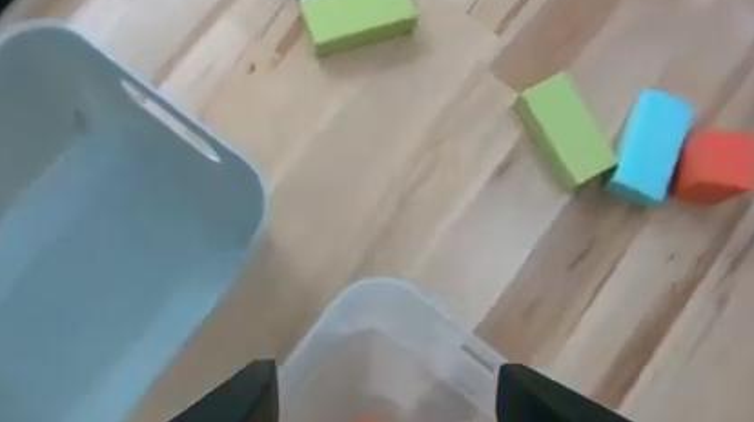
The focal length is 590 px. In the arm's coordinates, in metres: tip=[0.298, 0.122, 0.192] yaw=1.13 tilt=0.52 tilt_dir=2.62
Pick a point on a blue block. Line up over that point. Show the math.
Blue block: at (658, 130)
Spot straight below the gripper: (353, 392)
Error right in the picture ~ 0.171 m
Error up in the picture ~ 0.145 m
Picture right, in the arm's axes = (cos(yaw), sin(yaw)) = (cos(1.13), sin(1.13)) = (0.427, 0.904)
Picture up, in the arm's axes = (-sin(yaw), cos(yaw)) = (-0.904, 0.427)
Move = error right * picture right + error up * picture up = 0.171 * (0.427, 0.904) + 0.145 * (-0.904, 0.427) = (-0.058, 0.216) m
New position = tip + move = (0.298, 0.122) + (-0.058, 0.216) = (0.240, 0.338) m
Distance to move = sqrt((-0.058)**2 + 0.216**2) = 0.224 m
Already lined up (within 0.02 m)? 0.224 >= 0.02, so no
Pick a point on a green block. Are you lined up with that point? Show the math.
Green block: at (361, 13)
Spot straight below the gripper: (353, 392)
Error right in the picture ~ 0.003 m
Error up in the picture ~ 0.208 m
Picture right, in the arm's axes = (cos(yaw), sin(yaw)) = (cos(1.13), sin(1.13)) = (0.427, 0.904)
Picture up, in the arm's axes = (-sin(yaw), cos(yaw)) = (-0.904, 0.427)
Move = error right * picture right + error up * picture up = 0.003 * (0.427, 0.904) + 0.208 * (-0.904, 0.427) = (-0.187, 0.092) m
New position = tip + move = (0.298, 0.122) + (-0.187, 0.092) = (0.111, 0.214) m
Distance to move = sqrt((-0.187)**2 + 0.092**2) = 0.208 m
Lined up (within 0.02 m)? 0.208 >= 0.02, so no
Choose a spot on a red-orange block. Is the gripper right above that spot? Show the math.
Red-orange block: at (718, 159)
Spot straight below the gripper: (353, 392)
Error right in the picture ~ 0.194 m
Error up in the picture ~ 0.123 m
Picture right, in the arm's axes = (cos(yaw), sin(yaw)) = (cos(1.13), sin(1.13)) = (0.427, 0.904)
Picture up, in the arm's axes = (-sin(yaw), cos(yaw)) = (-0.904, 0.427)
Move = error right * picture right + error up * picture up = 0.194 * (0.427, 0.904) + 0.123 * (-0.904, 0.427) = (-0.028, 0.228) m
New position = tip + move = (0.298, 0.122) + (-0.028, 0.228) = (0.270, 0.350) m
Distance to move = sqrt((-0.028)**2 + 0.228**2) = 0.230 m
Lined up (within 0.02 m)? 0.230 >= 0.02, so no
